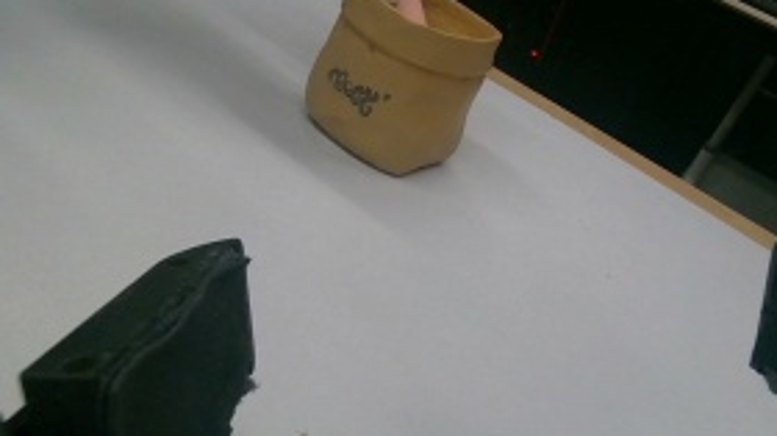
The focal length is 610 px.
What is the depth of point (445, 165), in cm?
33.9
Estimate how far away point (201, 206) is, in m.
0.232
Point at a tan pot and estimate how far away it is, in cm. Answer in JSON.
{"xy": [400, 70], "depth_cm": 27.5}
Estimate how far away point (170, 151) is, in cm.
25.5
